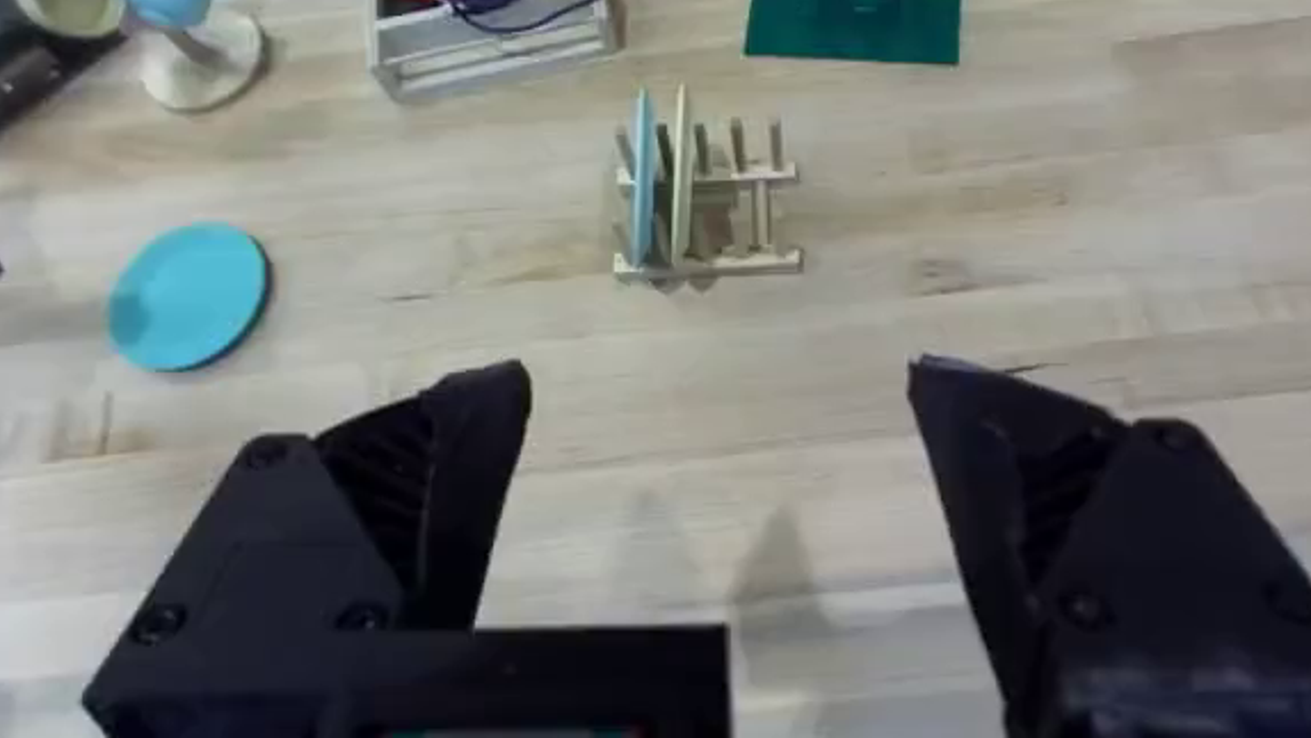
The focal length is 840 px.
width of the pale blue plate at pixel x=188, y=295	11.8 cm
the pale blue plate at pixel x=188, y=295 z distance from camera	60.4 cm
